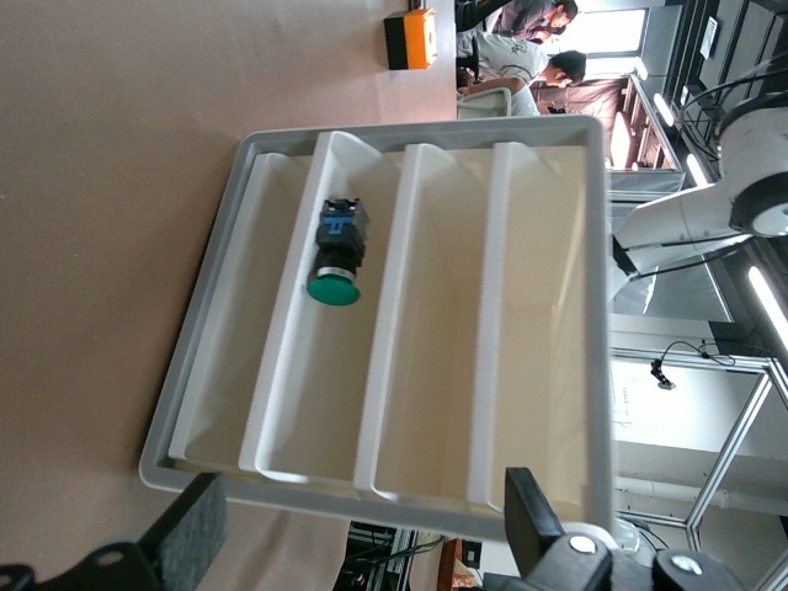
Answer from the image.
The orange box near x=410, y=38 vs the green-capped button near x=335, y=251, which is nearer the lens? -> green-capped button
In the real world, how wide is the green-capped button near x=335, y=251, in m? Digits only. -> 0.035
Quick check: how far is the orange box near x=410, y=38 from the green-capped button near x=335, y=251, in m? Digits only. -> 0.526
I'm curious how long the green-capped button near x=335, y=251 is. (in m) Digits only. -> 0.082
